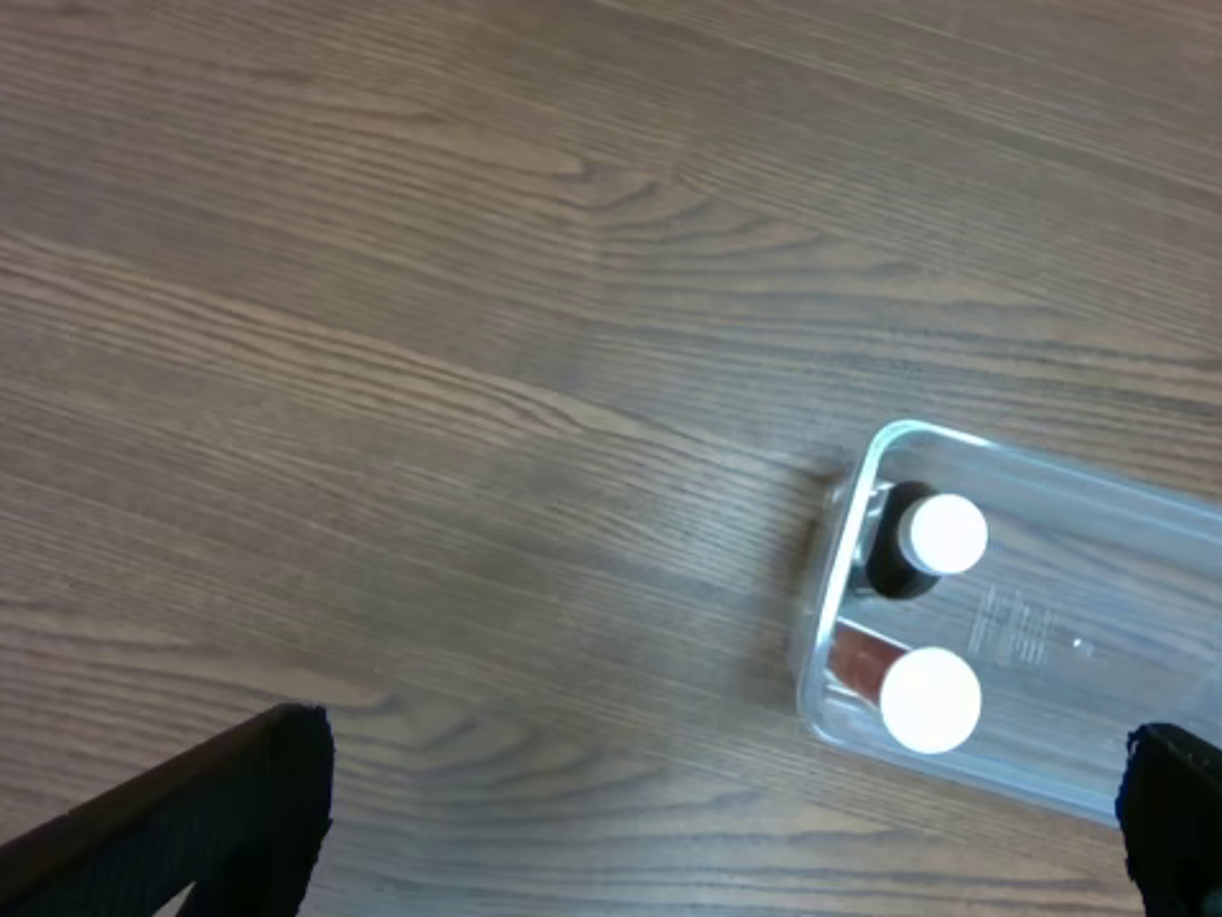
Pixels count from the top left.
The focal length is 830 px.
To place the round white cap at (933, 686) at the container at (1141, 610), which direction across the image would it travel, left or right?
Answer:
right
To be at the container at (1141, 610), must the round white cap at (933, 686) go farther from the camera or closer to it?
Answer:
farther
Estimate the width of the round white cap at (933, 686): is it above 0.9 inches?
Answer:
yes
